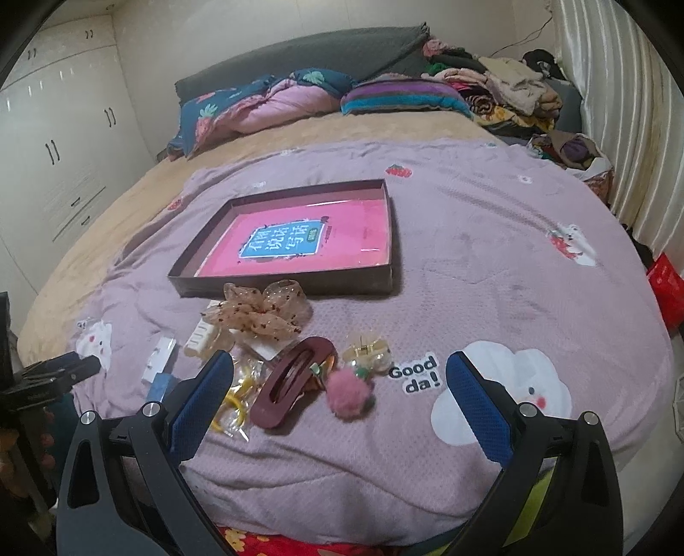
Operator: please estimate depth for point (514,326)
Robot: About 22.2cm from the camera.
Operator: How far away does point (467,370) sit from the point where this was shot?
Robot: It's about 9.4cm away.
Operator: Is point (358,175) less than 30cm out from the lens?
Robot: No.
